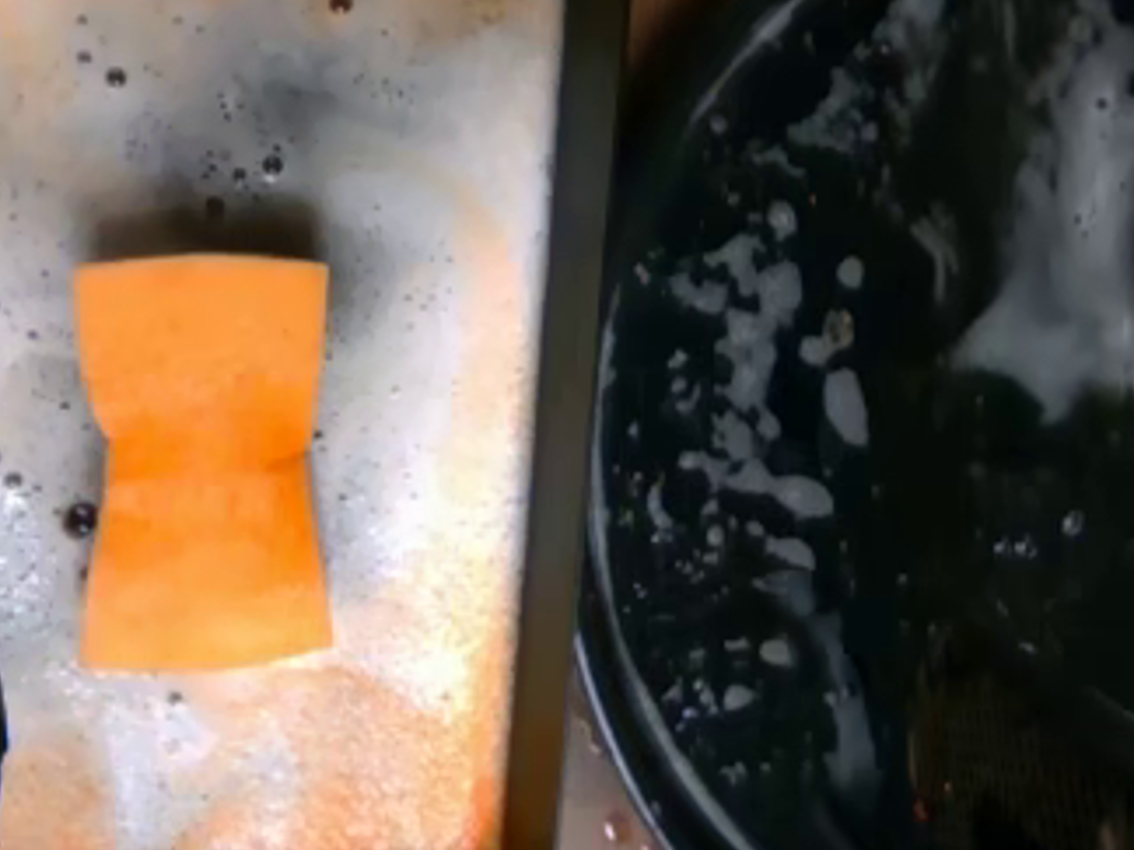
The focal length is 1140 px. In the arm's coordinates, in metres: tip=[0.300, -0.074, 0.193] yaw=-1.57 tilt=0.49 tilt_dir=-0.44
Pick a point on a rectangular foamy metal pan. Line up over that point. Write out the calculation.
Rectangular foamy metal pan: at (138, 36)
Where the gripper would land: (287, 415)
Error right in the picture ≈ -0.035 m
Error up in the picture ≈ 0.089 m
Picture right, in the arm's axes = (cos(yaw), sin(yaw)) = (cos(-1.57), sin(-1.57)) = (0.001, -1.000)
Picture up, in the arm's axes = (-sin(yaw), cos(yaw)) = (1.000, 0.001)
Move = error right × picture right + error up × picture up = -0.035 × (0.001, -1.000) + 0.089 × (1.000, 0.001) = (0.089, 0.035) m
New position = tip + move = (0.300, -0.074) + (0.089, 0.035) = (0.389, -0.039) m
Length of the move = √(0.089² + 0.035²) = 0.096 m
Lined up to begin with (within 0.02 m)? 0.096 ≥ 0.02, so no
